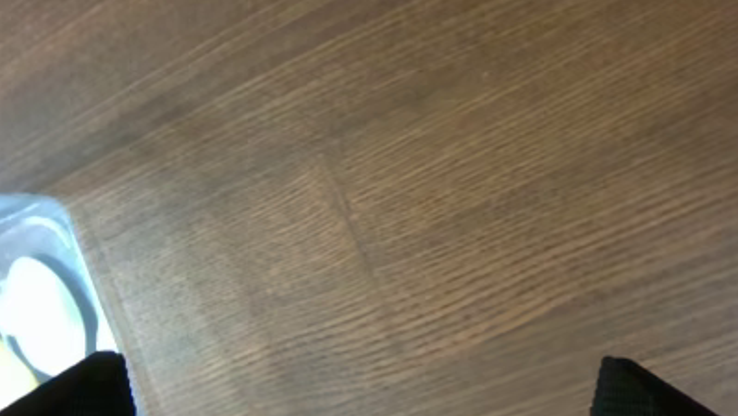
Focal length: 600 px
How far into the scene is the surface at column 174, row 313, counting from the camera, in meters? Around 0.284 m.
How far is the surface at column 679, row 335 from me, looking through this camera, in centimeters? The surface at column 679, row 335 sits about 23.8 cm away.
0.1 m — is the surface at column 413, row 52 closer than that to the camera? No.
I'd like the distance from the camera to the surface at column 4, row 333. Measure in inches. That's 11.8 in.
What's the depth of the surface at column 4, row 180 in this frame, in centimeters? The camera is 30.1 cm from the surface at column 4, row 180.
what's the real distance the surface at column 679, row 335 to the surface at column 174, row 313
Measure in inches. Around 8.5 in.
